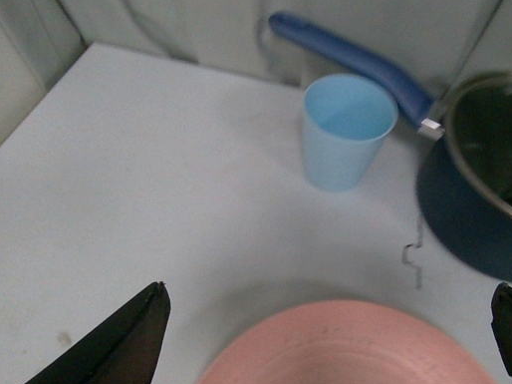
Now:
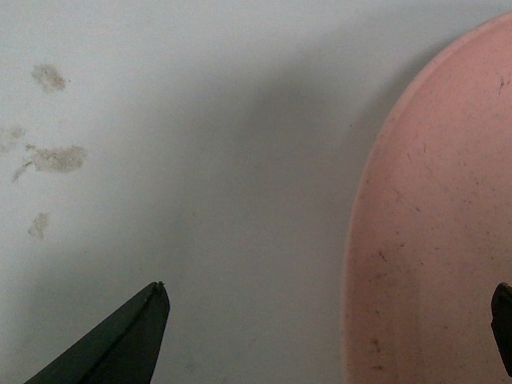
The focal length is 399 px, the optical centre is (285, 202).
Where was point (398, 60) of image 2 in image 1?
[240, 324]
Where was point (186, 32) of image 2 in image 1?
hidden
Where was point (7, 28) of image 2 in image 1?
[47, 311]
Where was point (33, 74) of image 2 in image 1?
[55, 338]
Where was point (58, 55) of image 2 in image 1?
[68, 326]
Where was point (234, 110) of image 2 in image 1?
hidden
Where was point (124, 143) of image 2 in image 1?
hidden
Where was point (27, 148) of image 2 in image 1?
hidden
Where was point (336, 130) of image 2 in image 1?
[197, 369]
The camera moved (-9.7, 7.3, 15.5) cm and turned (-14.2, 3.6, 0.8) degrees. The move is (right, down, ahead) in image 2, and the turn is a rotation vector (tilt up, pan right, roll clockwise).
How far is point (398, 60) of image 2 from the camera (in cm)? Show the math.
In image 1: (240, 324)
Lens distortion: small
With the camera's turn undone = (240, 324) rotated by (14.2, -3.6, -0.8) degrees = (218, 223)
Disparity in x = 218 - 398 = -180 px
Pixels from centre = 218 - 285 = -67 px
Depth = (focal length * move right - pixels from centre * move ahead) / disparity = (399 * (-9.7) - (-67) * 15.5) / (-180) = (-3870.3 - (-1038.5)) / (-180) = -2831.8 / (-180) = 15.7 cm
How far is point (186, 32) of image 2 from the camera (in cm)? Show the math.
In image 1: hidden, so can't triangulate
Depth by eye ~ 14.9 cm
